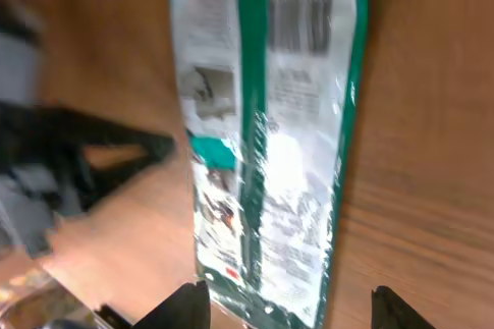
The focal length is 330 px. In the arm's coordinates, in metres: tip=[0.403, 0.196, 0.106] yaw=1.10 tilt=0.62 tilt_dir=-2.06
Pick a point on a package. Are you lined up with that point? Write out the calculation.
Package: pixel (269, 52)
Going straight down, the gripper lands at: (406, 177)
Gap right in the picture ≈ -0.084 m
Gap up in the picture ≈ 0.062 m
Picture right, in the arm's axes = (cos(yaw), sin(yaw)) = (cos(1.10), sin(1.10)) = (0.454, 0.891)
Picture up, in the arm's axes = (-sin(yaw), cos(yaw)) = (-0.891, 0.454)
Move = gap right × picture right + gap up × picture up = -0.084 × (0.454, 0.891) + 0.062 × (-0.891, 0.454) = (-0.093, -0.047) m
New position = tip + move = (0.403, 0.196) + (-0.093, -0.047) = (0.310, 0.149) m
Length of the move = √((-0.093)² + (-0.047)²) = 0.104 m
Lined up (within 0.02 m)? 0.104 ≥ 0.02, so no
